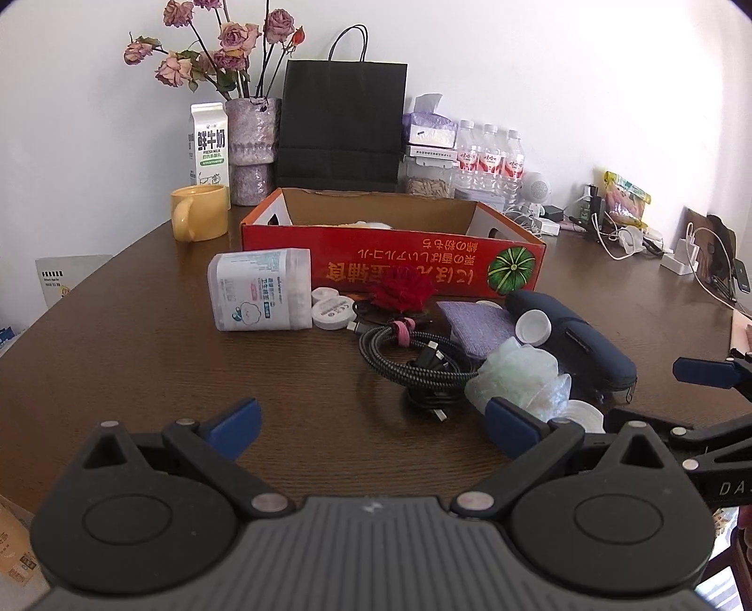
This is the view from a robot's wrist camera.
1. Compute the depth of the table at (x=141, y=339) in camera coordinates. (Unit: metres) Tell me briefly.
Around 0.263m.
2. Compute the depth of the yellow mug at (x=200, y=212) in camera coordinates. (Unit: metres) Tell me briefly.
Around 0.465m.
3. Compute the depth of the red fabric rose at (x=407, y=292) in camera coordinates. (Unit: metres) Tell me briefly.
Around 0.310m.
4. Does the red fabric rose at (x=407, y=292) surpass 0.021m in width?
Yes.
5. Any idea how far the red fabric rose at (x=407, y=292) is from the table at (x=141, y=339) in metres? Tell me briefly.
My estimate is 0.244m.
